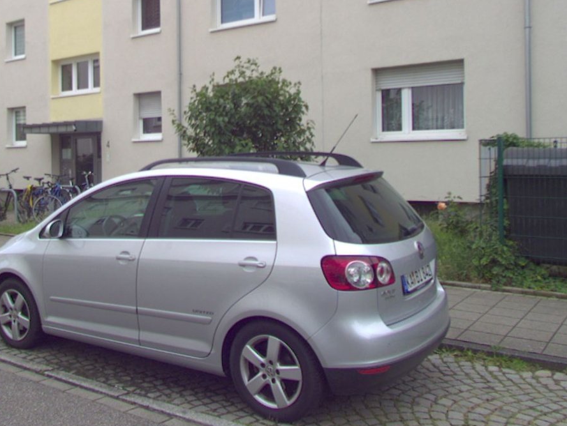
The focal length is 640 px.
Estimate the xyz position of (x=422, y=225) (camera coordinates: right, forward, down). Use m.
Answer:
(0.89, 4.51, 0.07)

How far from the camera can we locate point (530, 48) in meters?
11.6

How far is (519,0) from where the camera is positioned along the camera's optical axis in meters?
11.7

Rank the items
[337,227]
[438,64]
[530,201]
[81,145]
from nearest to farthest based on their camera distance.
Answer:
[337,227] → [530,201] → [438,64] → [81,145]

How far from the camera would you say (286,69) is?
1404 centimetres

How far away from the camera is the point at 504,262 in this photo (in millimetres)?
7368

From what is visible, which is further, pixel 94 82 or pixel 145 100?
pixel 94 82

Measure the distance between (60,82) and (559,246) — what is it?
49.3 feet

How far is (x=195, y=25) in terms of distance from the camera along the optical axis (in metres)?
15.2

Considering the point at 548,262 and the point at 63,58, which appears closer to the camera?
the point at 548,262

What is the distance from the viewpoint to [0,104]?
1931 centimetres

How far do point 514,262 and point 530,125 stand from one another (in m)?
5.11

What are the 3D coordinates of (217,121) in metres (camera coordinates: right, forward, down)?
(-1.08, 10.39, -1.46)

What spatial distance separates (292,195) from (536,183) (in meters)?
4.15

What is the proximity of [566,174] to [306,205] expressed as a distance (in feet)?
13.3

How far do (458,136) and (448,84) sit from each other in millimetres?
1002

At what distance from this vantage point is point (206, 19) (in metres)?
15.0

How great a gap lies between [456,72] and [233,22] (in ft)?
17.2

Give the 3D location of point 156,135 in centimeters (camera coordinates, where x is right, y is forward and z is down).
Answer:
(-333, 1635, -195)

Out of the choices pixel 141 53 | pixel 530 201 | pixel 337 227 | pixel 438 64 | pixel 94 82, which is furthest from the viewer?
pixel 94 82

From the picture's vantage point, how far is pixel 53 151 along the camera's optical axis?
18260mm

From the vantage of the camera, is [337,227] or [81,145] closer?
[337,227]

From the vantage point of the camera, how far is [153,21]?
54.4 feet
